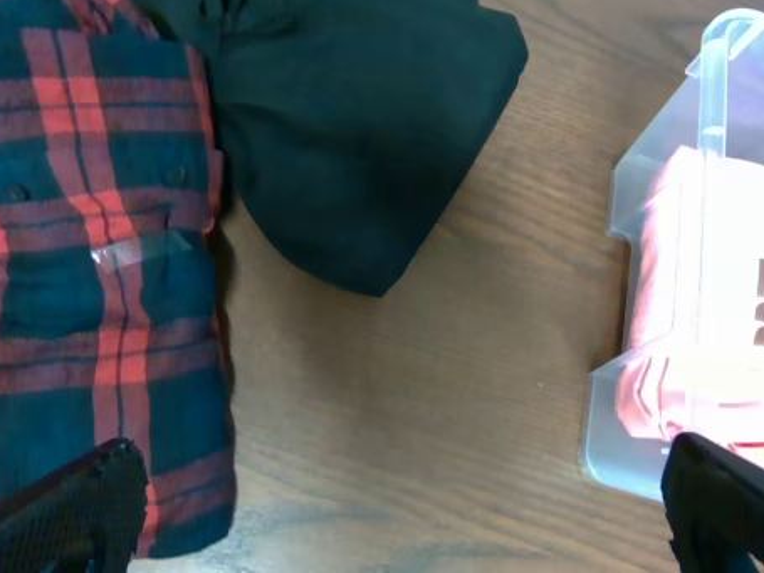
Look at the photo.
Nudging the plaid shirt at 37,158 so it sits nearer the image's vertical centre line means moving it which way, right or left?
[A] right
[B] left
[A] right
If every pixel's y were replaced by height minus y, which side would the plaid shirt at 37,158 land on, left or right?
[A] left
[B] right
[A] left
